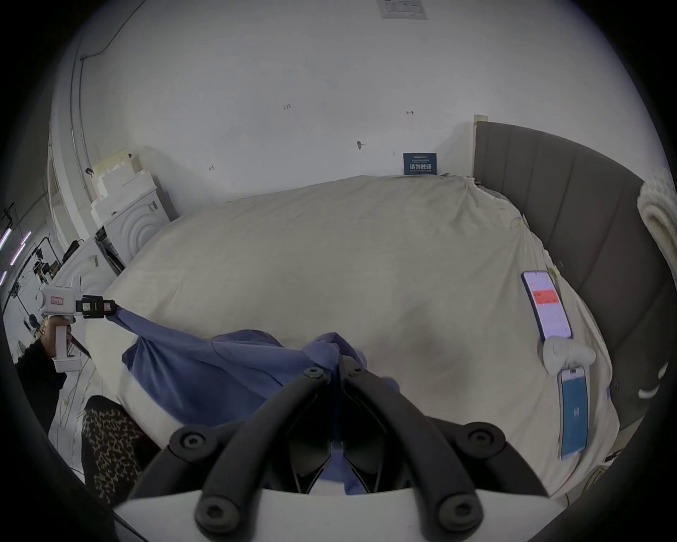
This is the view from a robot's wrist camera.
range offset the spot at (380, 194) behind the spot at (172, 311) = 12.0 inches.
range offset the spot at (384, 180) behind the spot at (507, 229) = 18.3 inches.
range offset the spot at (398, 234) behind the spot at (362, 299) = 5.1 inches.
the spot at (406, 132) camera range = 31.9 inches.
